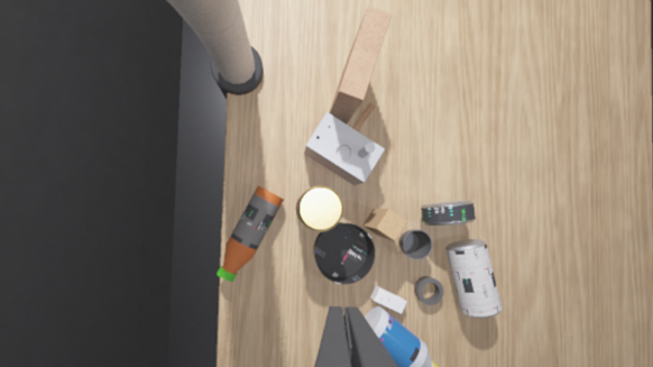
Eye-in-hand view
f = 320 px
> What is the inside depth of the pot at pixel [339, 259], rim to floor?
4 cm
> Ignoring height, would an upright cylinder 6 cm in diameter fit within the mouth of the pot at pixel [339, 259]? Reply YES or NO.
YES
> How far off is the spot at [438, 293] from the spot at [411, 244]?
10 cm
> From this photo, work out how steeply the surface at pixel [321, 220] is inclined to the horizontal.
0°
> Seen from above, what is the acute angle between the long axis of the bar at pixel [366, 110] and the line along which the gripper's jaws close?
57°
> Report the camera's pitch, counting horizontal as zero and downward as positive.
82°
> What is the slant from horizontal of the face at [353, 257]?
0°
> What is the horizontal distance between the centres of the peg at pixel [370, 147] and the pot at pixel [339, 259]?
16 cm
